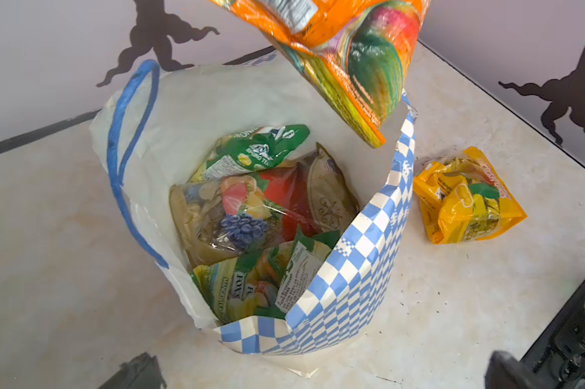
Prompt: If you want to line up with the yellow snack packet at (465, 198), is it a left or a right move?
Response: right

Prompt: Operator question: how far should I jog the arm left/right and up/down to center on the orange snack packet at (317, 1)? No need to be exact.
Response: right 0 centimeters; up 9 centimeters

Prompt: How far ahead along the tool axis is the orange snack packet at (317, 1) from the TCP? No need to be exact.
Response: 10 centimeters

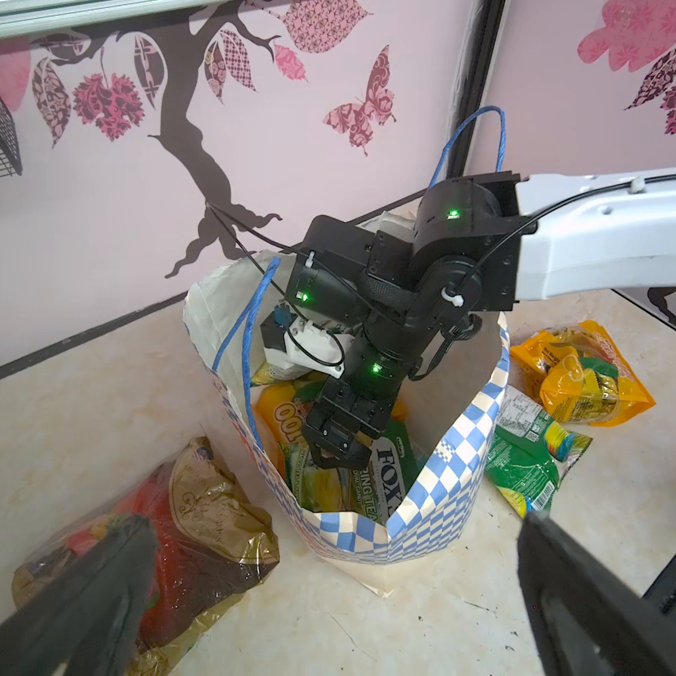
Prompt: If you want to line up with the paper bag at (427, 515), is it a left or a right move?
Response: right

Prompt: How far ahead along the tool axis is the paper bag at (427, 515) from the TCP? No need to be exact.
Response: 10 centimeters

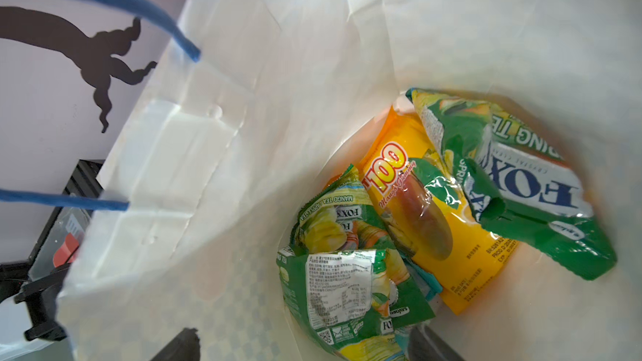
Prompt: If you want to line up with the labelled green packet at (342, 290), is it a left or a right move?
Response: right

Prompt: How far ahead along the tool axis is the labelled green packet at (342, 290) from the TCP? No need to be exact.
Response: 9 centimeters

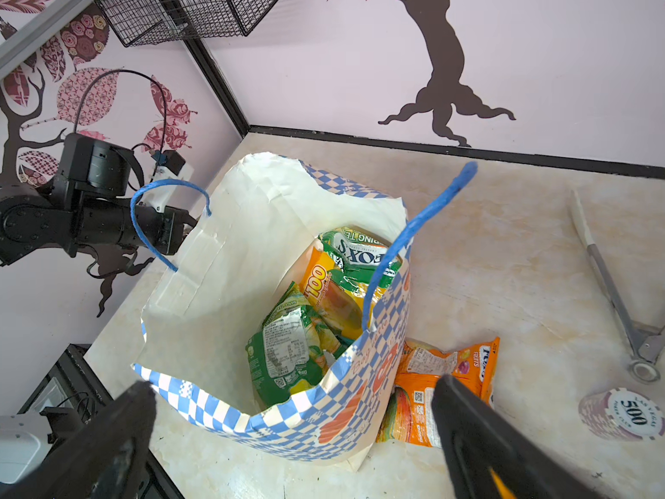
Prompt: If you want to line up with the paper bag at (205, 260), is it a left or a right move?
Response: left

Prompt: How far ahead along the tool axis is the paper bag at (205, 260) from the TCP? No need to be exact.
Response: 25 centimeters

